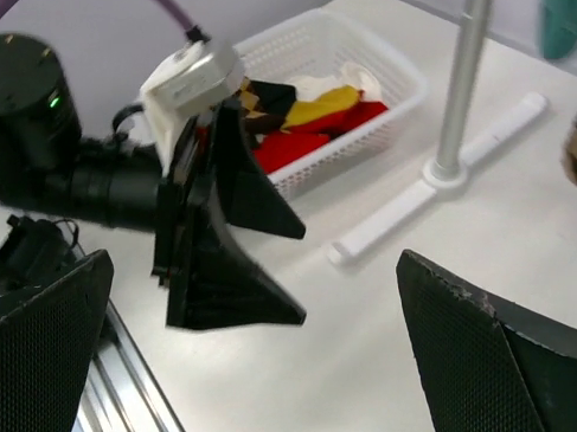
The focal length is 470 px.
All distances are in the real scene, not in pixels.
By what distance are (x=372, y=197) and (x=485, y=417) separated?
53.0 cm

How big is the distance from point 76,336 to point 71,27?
711mm

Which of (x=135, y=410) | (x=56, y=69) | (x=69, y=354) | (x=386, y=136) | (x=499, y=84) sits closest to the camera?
(x=69, y=354)

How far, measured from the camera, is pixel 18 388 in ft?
0.301

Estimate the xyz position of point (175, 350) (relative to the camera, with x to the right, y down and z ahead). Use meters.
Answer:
(-0.131, 0.157, 0.541)

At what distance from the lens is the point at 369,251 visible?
0.569 meters

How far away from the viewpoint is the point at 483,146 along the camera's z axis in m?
0.607

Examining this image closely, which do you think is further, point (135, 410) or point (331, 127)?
point (331, 127)

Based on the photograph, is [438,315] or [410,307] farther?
[410,307]

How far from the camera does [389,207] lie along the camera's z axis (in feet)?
1.904

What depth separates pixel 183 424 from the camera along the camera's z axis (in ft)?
1.618

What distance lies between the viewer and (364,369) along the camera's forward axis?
0.496 m

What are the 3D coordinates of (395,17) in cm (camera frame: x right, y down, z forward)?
(19.3, -36.0, 83.0)

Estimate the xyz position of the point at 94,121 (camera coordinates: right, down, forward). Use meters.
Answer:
(-0.348, -0.170, 0.805)

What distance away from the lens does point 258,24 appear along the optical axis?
2.963 feet

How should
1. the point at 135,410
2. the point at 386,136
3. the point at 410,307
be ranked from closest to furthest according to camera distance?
the point at 410,307, the point at 135,410, the point at 386,136

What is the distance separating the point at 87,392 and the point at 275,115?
1.383ft

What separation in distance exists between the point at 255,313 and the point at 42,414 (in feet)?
0.614

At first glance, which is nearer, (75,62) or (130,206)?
(130,206)

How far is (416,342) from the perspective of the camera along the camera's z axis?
137 mm

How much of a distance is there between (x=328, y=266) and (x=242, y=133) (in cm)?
28.3

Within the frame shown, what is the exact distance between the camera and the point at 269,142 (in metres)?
0.639

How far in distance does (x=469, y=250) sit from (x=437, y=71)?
32.2 cm
